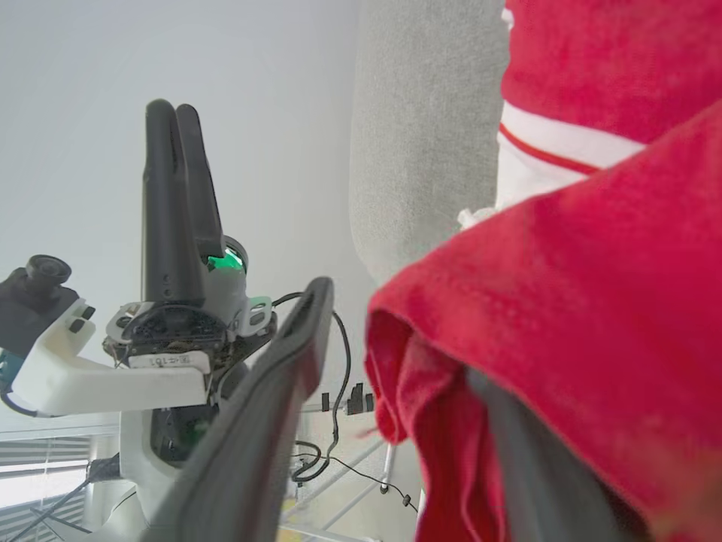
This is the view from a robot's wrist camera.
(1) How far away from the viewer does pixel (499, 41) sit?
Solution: 16.9 cm.
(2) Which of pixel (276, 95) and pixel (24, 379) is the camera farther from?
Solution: Pixel (276, 95) sits farther back.
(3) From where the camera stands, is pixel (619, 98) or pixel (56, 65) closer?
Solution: The nearer one is pixel (619, 98).
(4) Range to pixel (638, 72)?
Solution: 10.5 cm or so.
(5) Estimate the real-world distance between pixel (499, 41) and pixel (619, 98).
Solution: About 8.1 cm, straight-line.
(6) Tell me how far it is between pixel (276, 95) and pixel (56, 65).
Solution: Roughly 32.2 cm in a straight line.
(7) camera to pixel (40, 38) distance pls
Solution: Looks like 54.9 cm.
